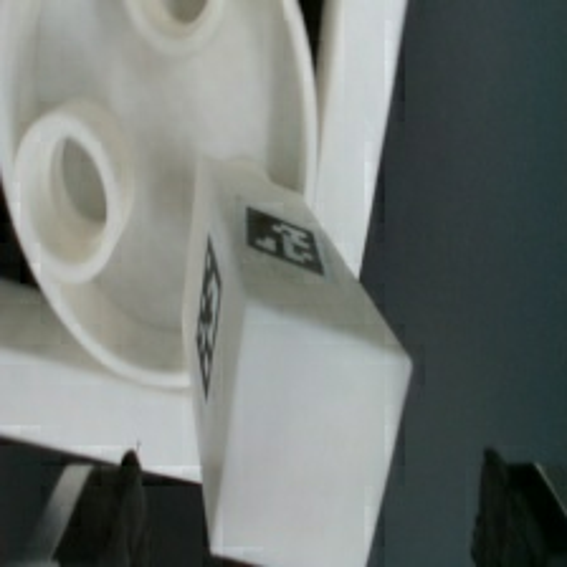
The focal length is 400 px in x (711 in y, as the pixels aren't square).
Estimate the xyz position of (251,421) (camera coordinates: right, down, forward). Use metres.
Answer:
(-0.007, 0.017, 0.082)

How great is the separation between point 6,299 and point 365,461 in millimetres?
142

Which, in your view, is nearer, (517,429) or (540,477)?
(540,477)

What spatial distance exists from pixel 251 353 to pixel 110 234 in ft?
0.25

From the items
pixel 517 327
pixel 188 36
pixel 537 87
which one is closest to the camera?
pixel 188 36

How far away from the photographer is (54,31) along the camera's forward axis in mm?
135

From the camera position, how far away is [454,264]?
0.585ft

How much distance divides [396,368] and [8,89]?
0.410 feet

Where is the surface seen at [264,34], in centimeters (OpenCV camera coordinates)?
(-0.8, -4.8, 14.1)

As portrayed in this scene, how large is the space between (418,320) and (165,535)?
0.435ft

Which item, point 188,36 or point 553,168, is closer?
point 188,36

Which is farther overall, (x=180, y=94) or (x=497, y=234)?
(x=497, y=234)

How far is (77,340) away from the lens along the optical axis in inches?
5.88

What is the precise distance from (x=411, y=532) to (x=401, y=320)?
0.07 metres

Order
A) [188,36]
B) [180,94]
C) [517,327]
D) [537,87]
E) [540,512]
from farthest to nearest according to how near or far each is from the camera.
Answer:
[517,327] → [537,87] → [180,94] → [188,36] → [540,512]

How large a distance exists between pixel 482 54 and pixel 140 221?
139 mm

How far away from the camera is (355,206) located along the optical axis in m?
0.14

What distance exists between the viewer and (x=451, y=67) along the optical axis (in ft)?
0.53

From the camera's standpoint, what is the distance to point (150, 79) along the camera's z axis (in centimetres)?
14.3

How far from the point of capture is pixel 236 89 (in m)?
0.15

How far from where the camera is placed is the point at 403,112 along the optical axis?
0.16 metres

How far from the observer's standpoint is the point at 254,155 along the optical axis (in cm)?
15.0

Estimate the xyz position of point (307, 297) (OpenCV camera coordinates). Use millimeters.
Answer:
(4, 2, 86)
